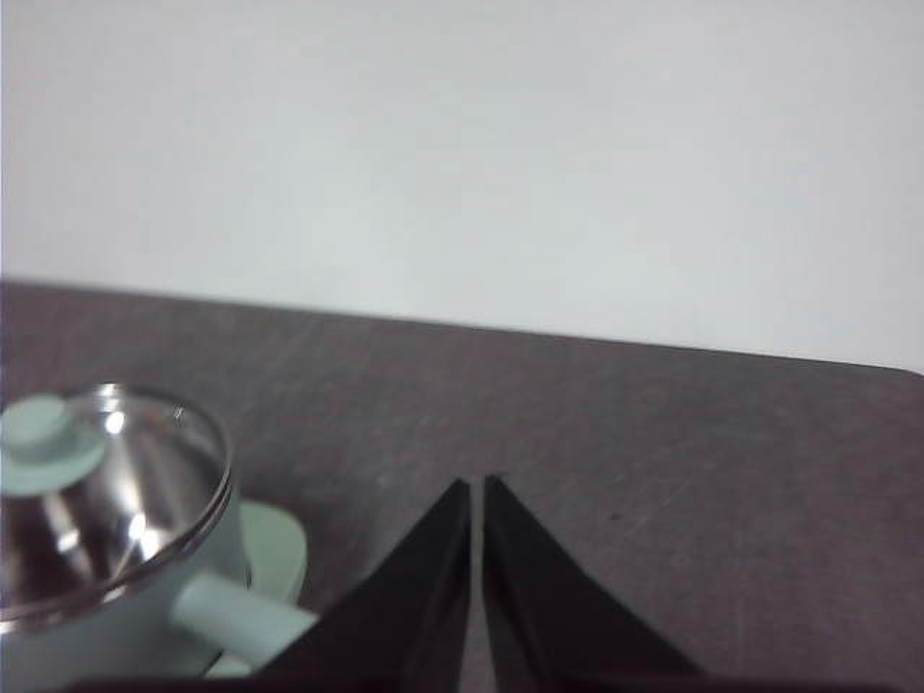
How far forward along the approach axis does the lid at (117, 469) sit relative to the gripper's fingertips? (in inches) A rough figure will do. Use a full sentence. The approach depth from the fingertips to the lid at (117, 469) is about 8 in.
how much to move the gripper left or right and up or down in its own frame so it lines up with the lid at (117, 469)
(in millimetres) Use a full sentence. The alignment correction needed for the lid at (117, 469) in the gripper frame is 188 mm left and 115 mm down.
